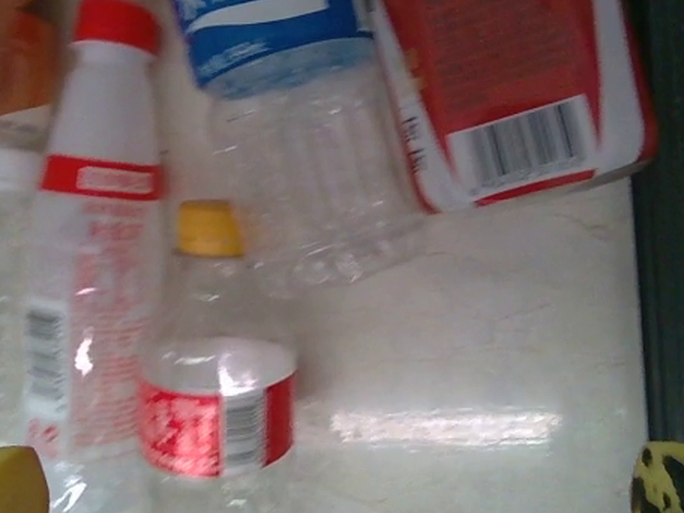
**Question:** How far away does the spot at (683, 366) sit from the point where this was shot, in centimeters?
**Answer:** I'd say 17.8 centimeters.

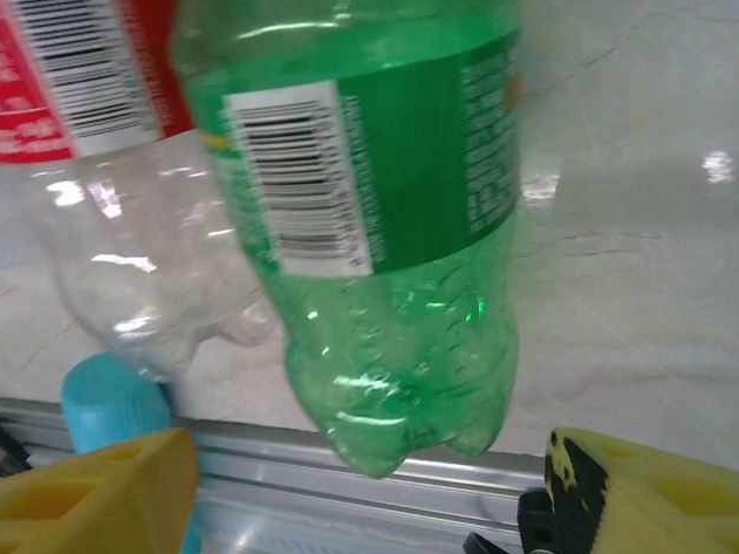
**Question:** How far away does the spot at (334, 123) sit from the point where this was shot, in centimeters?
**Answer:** I'd say 6.5 centimeters.

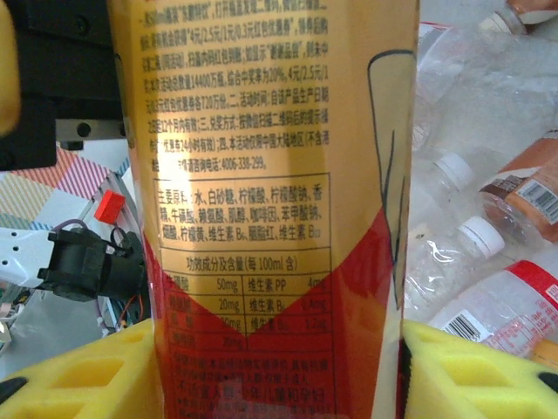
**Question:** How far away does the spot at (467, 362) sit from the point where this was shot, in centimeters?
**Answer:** I'd say 6.8 centimeters.

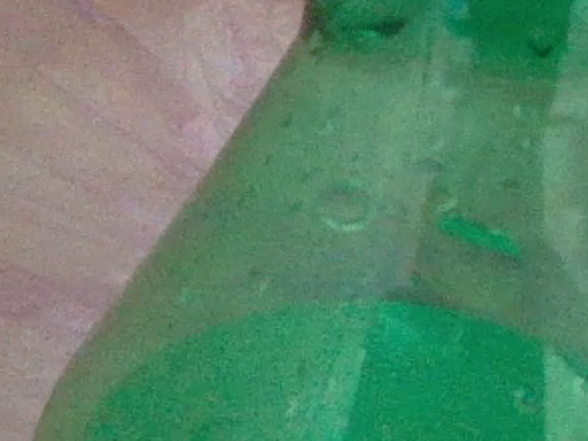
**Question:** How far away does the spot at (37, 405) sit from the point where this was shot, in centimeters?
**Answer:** I'd say 24.5 centimeters.

